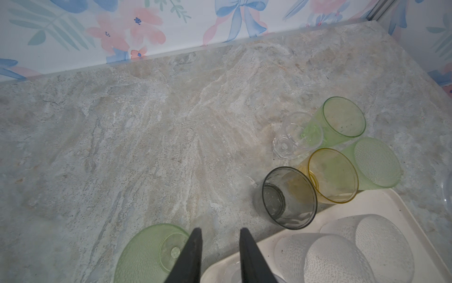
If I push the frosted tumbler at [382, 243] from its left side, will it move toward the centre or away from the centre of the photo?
away from the centre

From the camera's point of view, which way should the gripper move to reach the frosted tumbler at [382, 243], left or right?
right

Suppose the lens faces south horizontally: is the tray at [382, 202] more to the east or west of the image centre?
west

